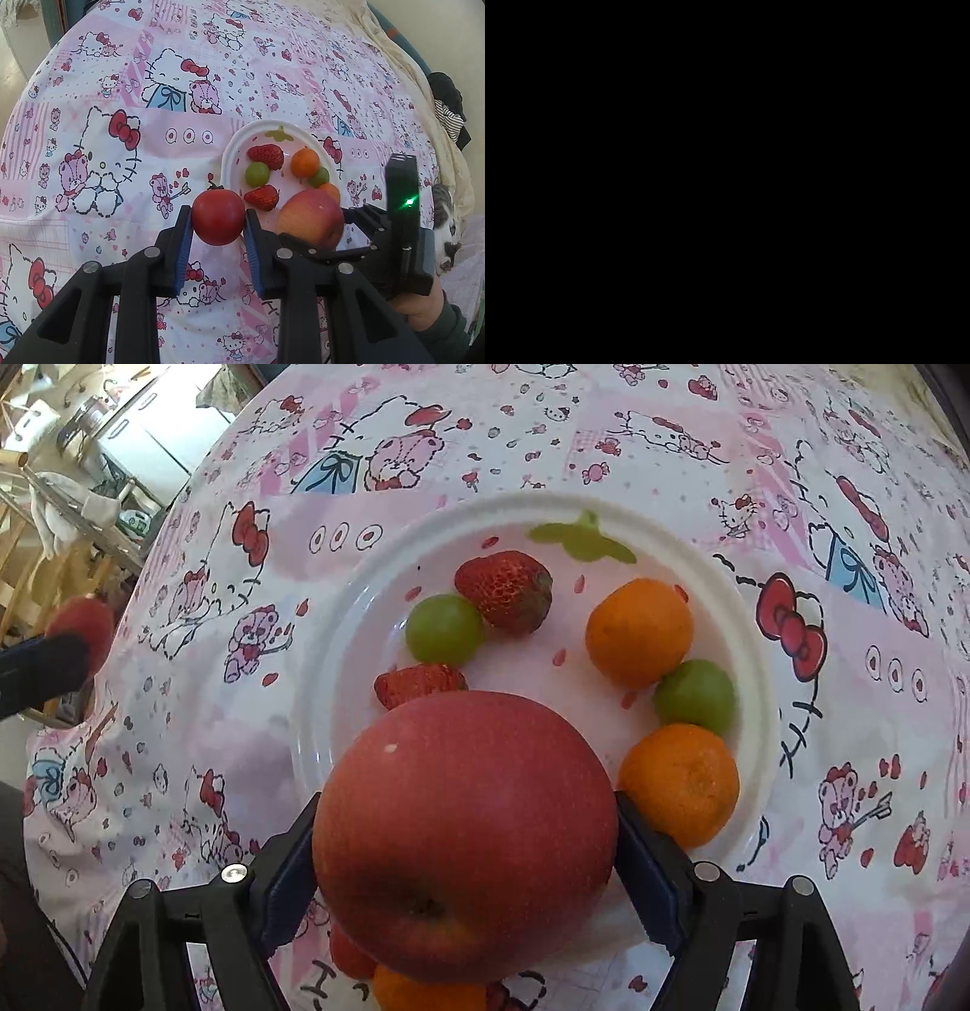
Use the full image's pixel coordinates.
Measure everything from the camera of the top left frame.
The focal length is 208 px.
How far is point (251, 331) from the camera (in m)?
0.17
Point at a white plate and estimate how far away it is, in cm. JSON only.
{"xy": [232, 147], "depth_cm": 25.7}
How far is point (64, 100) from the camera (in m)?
0.20
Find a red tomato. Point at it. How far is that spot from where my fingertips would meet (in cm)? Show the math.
Where the fingertips would meet: pixel (216, 215), depth: about 13.1 cm
Red tomato: pixel (217, 221), depth: about 10.4 cm
Ahead = object depth - fingertip depth = 10.4 - 13.1 = -2.7 cm
Right of the fingertips: about 0.0 cm
Down from the fingertips: about -0.4 cm
Straight-line distance = sqrt(ahead^2 + right^2 + down^2) = sqrt((-2.7)^2 + 0.0^2 + (-0.4)^2) = 2.7 cm
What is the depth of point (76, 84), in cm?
20.8
